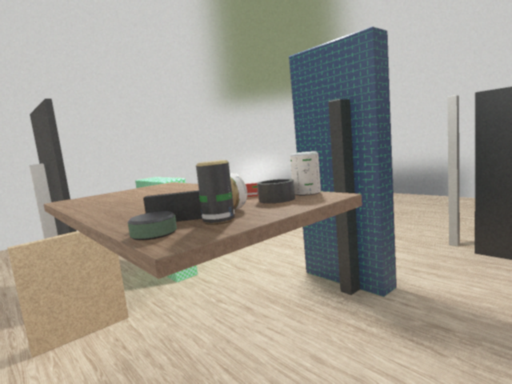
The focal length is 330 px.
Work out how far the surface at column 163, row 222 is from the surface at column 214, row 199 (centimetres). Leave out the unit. 10
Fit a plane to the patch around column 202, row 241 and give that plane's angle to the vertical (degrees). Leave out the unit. 88
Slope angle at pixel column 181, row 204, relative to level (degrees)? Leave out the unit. 90
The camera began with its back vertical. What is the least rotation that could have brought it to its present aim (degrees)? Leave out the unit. 9
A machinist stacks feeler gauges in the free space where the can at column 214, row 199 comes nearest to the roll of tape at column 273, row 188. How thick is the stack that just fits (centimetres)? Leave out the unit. 14
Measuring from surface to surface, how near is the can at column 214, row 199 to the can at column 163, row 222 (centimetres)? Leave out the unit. 5
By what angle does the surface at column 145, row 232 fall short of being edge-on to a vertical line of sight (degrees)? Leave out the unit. 0
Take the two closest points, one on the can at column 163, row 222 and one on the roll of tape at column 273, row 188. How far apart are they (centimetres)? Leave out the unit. 25
